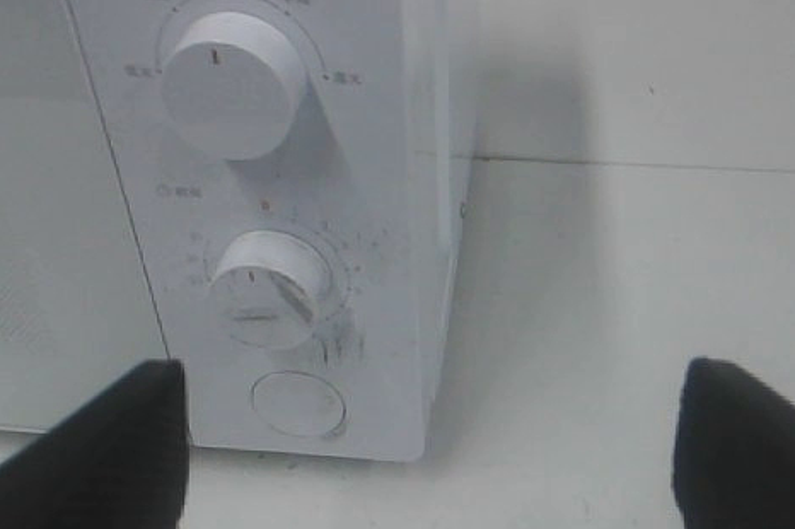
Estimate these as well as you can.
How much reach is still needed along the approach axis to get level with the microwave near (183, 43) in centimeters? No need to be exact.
13
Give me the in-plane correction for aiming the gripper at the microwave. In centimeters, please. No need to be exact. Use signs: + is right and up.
(-7, 3)
